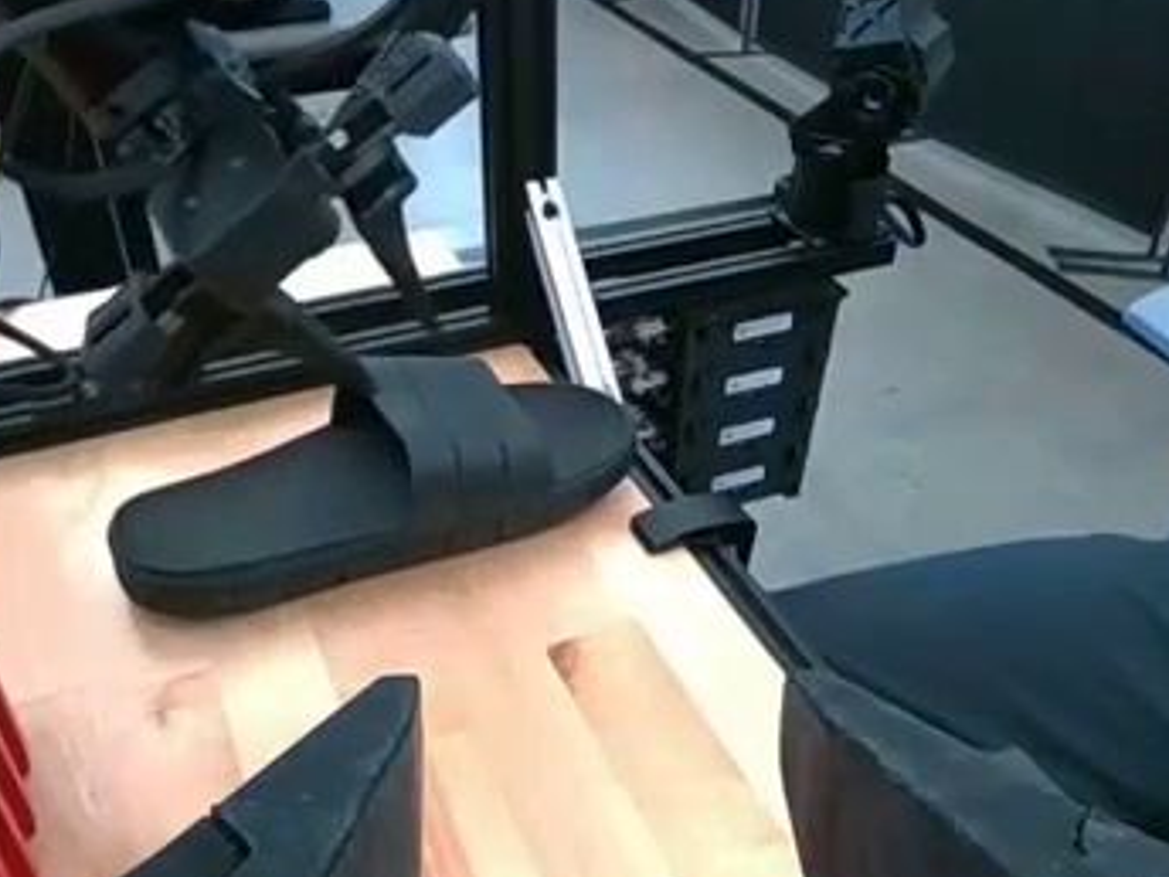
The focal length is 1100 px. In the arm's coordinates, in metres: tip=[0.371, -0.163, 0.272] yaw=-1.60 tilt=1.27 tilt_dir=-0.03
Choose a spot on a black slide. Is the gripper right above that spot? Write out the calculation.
Black slide: at (450, 460)
Where the gripper would land: below the image
Offset right in the image ≈ -0.035 m
Offset up in the image ≈ 0.357 m
Image right, in the arm's axes = (cos(yaw), sin(yaw)) = (cos(-1.60), sin(-1.60)) = (-0.029, -1.000)
Image up, in the arm's axes = (-sin(yaw), cos(yaw)) = (1.000, -0.029)
Move = offset right · image right + offset up · image up = -0.035 · (-0.029, -1.000) + 0.357 · (1.000, -0.029) = (0.358, 0.025) m
New position = tip + move = (0.371, -0.163) + (0.358, 0.025) = (0.729, -0.138) m
Distance to move = √(0.358² + 0.025²) = 0.359 m
Lined up (within 0.02 m)? 0.359 ≥ 0.02, so no
